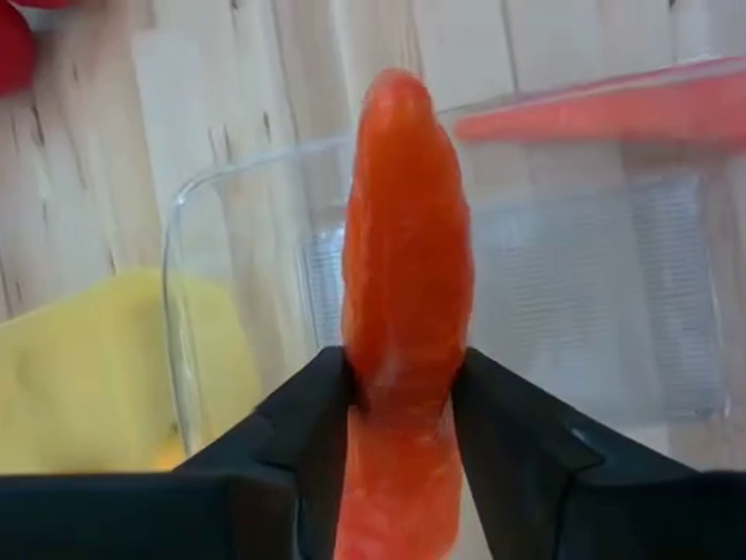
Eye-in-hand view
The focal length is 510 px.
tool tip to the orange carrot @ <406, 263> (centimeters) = 3
